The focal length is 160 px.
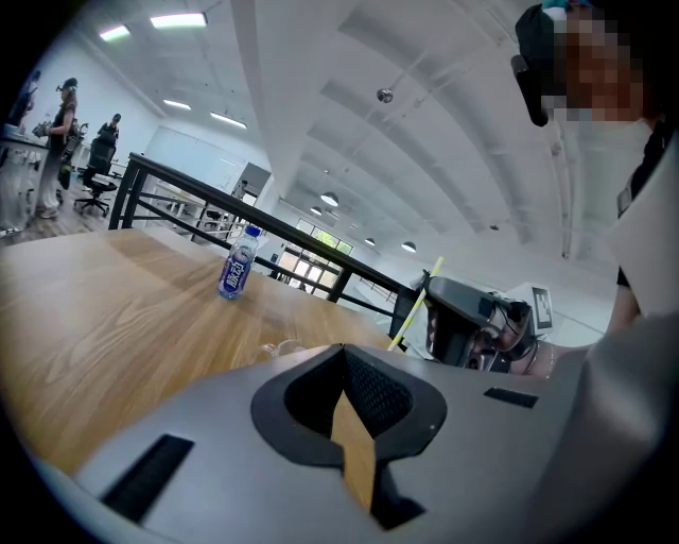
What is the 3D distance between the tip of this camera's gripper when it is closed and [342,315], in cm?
65.6

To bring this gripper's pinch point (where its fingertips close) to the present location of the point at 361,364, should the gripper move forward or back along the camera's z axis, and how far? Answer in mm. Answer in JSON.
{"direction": "back", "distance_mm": 25}

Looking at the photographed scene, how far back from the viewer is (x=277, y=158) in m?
3.190

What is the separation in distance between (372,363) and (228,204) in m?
0.905

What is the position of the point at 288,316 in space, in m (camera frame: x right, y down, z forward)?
(-0.169, 0.148, 0.489)

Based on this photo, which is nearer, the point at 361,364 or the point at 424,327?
the point at 361,364

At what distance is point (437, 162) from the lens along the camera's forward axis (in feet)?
9.125

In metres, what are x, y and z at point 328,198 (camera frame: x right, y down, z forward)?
(-0.334, -1.952, 4.122)

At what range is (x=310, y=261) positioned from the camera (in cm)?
653.1

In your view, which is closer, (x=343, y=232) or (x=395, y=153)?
(x=395, y=153)

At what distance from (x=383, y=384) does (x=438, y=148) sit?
393.3 centimetres

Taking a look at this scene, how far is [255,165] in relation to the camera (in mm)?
4002

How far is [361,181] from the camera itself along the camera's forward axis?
4470 millimetres

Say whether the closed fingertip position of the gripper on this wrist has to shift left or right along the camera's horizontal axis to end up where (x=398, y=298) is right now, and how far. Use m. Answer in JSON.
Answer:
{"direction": "right", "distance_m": 0.294}

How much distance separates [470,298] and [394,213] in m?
5.920

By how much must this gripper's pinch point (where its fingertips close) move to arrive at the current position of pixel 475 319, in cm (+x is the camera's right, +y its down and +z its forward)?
(13.6, -0.1, 2.7)

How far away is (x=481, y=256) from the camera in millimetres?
4635

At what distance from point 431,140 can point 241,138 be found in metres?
4.864

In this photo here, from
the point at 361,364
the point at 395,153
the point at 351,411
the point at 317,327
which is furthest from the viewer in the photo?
the point at 395,153

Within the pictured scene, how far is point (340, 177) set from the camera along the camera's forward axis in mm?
4646

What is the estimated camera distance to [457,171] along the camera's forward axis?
2.680 metres

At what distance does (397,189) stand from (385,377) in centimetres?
510.2

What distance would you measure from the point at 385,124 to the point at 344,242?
16.408 feet

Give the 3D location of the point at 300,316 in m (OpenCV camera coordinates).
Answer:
(-0.138, 0.159, 0.532)

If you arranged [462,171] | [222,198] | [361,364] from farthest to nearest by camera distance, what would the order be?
1. [462,171]
2. [222,198]
3. [361,364]

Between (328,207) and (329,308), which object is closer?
(329,308)

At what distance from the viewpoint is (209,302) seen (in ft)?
1.083
